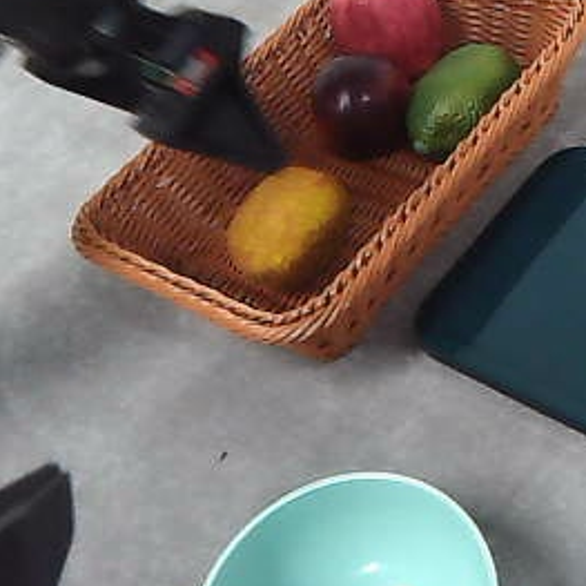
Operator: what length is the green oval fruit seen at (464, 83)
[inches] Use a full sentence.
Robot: The physical length of the green oval fruit seen at (464, 83) comes to roughly 2.9 inches.
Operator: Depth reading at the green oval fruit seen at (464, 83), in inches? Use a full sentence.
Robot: The green oval fruit seen at (464, 83) appears at a camera distance of 22.3 inches.
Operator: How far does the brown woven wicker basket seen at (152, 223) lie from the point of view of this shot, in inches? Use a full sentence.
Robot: Relative to the camera, the brown woven wicker basket seen at (152, 223) sits at a depth of 23.2 inches.
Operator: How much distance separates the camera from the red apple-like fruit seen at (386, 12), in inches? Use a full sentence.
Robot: The estimated depth of the red apple-like fruit seen at (386, 12) from the camera is 24.0 inches.
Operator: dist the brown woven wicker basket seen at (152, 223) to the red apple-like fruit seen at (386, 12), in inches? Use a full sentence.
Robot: The Euclidean distance from the brown woven wicker basket seen at (152, 223) to the red apple-like fruit seen at (386, 12) measures 7.4 inches.
